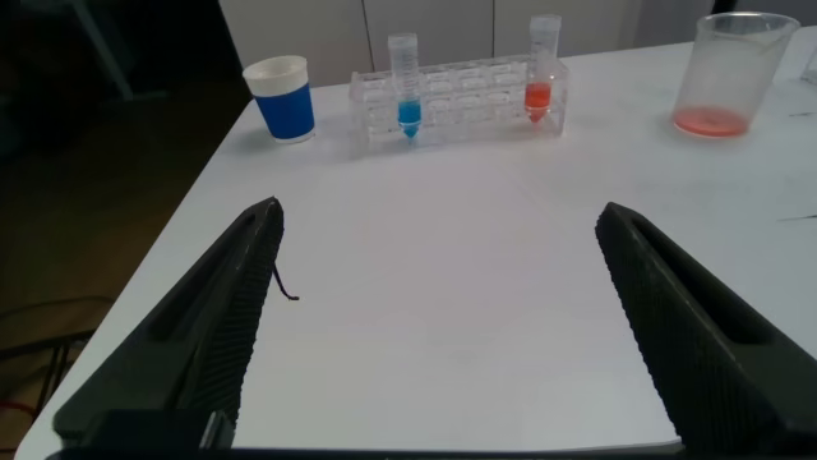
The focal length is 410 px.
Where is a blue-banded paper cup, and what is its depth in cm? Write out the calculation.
Position in the image: (282, 102)
Endpoints: (273, 57), (284, 142)
Apparent size = sqrt((284 - 273)**2 + (142 - 57)**2) = 86 px
True size ~ 10.8 cm
Depth = focal length * true size / apparent size = 410 * 10.8 / 86 = 51.5 cm
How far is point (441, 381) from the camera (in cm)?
26.4
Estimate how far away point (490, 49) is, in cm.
135.0
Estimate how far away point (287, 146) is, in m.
0.526
